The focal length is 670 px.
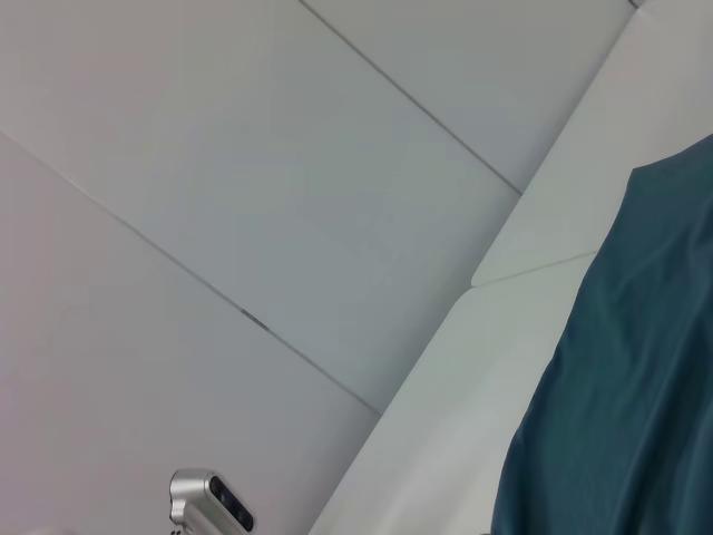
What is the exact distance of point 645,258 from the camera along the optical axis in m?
0.576

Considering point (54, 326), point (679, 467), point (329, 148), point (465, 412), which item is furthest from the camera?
point (329, 148)

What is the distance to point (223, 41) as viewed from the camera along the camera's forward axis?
971mm

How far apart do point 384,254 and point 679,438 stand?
648mm

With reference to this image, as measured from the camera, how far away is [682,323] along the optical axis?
47.6 cm

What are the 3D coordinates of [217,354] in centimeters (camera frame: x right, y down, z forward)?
(-20.2, 11.6, 94.1)

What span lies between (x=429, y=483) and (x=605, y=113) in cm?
57.4

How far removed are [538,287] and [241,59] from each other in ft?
1.773

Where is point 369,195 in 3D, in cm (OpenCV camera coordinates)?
(0.9, -11.5, 102.3)

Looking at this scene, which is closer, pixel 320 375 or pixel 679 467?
pixel 679 467

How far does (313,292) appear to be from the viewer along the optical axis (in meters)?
0.988

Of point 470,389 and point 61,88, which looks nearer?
point 470,389

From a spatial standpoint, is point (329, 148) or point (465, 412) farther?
point (329, 148)

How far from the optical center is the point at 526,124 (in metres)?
1.111

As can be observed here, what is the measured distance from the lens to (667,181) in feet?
2.089

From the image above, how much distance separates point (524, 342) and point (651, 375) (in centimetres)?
22.6

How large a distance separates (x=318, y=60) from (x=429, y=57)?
0.181 metres

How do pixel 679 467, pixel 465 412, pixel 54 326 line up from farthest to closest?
pixel 54 326
pixel 465 412
pixel 679 467

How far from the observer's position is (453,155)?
1069 millimetres

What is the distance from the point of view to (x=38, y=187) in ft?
2.909

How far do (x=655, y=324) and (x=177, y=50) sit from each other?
2.427ft

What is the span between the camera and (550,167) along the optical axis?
3.247ft

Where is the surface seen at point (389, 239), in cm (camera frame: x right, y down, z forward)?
(4.0, -5.0, 102.8)
